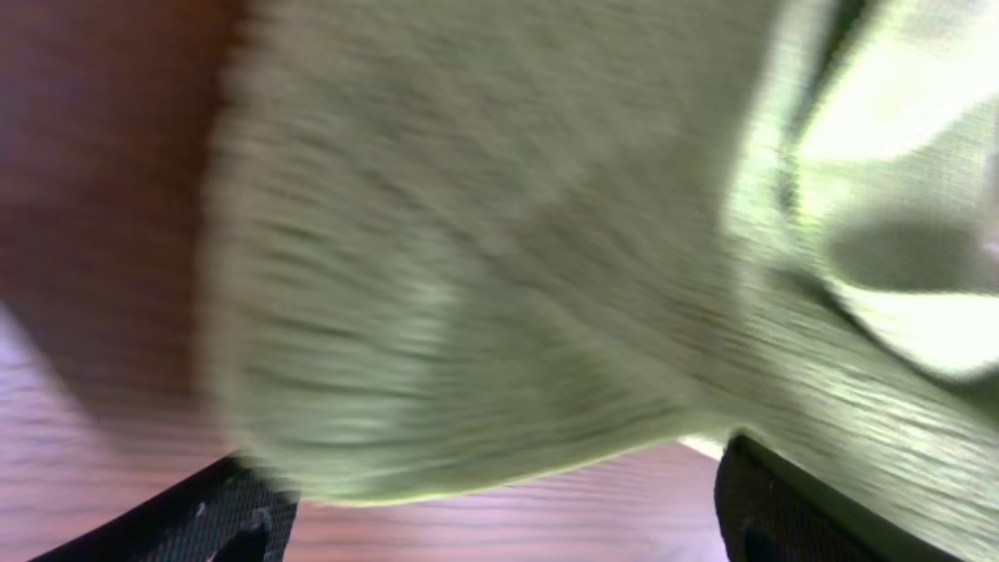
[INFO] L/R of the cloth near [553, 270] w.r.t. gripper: right
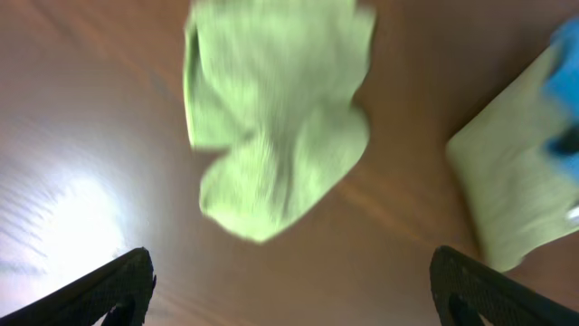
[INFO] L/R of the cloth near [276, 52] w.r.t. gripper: left
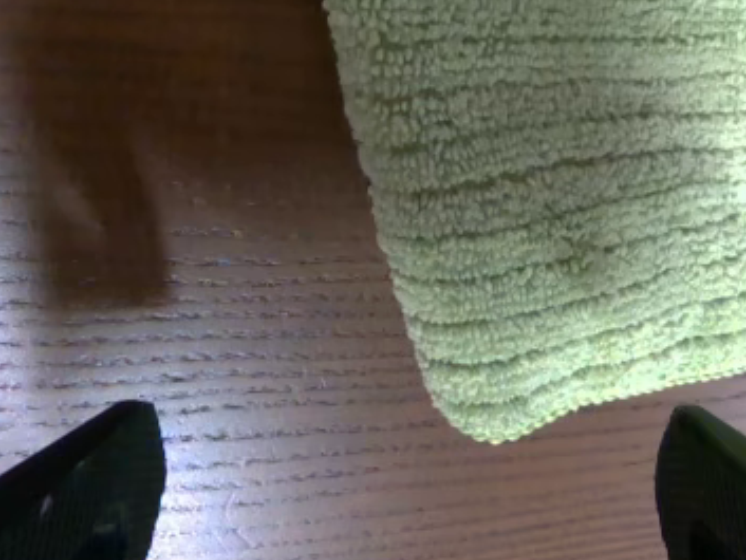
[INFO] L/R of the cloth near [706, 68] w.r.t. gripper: right
